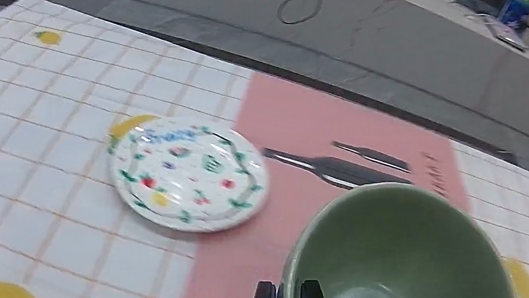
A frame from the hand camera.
Estimate the camera's range to the floral plate. Tell me briefly.
About 40.9 centimeters.

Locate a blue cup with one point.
There isn't a blue cup in this view.

Give a pixel on the tablecloth, and its distance along the optical axis in cm.
(x=12, y=169), 35.6 centimeters

